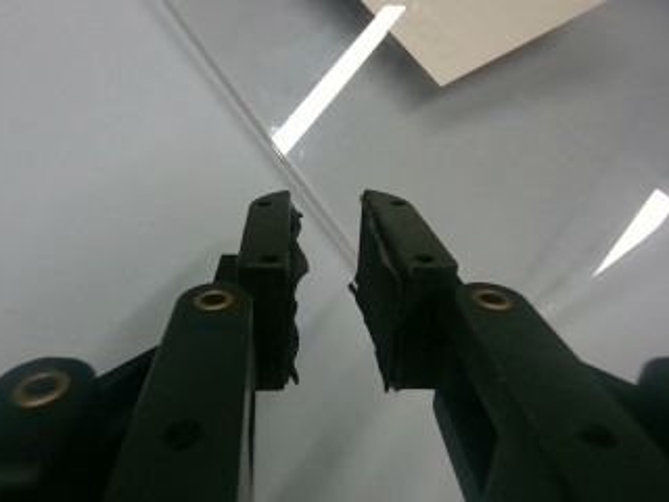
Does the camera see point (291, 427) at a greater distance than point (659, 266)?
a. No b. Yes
a.
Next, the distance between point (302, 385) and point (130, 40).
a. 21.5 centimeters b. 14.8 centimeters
b.
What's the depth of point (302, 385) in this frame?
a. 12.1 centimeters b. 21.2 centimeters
a.
